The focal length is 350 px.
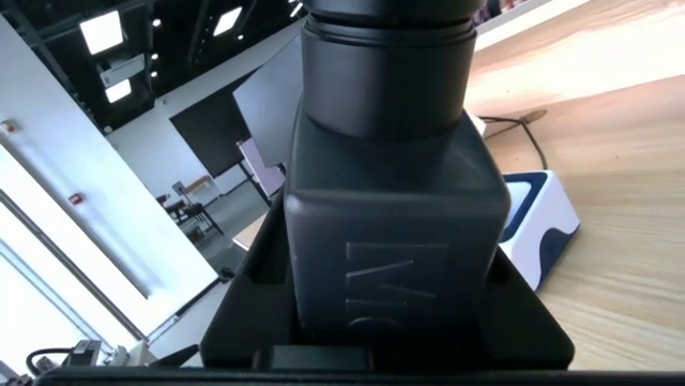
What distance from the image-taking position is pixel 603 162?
39.8 centimetres

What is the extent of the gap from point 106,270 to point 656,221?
3.88m

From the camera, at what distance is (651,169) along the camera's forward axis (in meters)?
0.34

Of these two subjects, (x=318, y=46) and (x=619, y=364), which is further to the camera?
(x=619, y=364)

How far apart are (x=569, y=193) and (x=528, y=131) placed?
0.21 metres

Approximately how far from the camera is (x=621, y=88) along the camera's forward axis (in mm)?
518

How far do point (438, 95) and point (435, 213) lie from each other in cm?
2.3

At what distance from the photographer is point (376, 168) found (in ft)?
0.20

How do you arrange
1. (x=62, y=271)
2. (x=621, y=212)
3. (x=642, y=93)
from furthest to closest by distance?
(x=62, y=271) > (x=642, y=93) > (x=621, y=212)

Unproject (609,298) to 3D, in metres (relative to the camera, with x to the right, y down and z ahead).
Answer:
(0.202, 0.078, 0.260)

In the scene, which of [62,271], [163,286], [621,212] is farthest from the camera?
[163,286]

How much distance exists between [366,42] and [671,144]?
17.89 inches

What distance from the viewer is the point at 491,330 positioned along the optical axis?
7.0 centimetres

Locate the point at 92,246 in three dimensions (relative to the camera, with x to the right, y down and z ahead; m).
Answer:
(-2.246, 0.472, 3.176)

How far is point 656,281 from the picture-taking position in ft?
0.82

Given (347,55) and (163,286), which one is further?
(163,286)

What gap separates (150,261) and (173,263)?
0.719 feet

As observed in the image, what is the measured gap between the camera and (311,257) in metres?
0.06

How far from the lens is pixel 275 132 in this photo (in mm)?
1090

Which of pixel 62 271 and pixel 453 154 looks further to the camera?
pixel 62 271

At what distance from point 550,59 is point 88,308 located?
12.471ft

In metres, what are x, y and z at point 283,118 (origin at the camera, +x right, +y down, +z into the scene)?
(-0.166, -0.222, 1.035)

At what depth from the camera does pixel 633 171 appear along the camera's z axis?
0.36 m
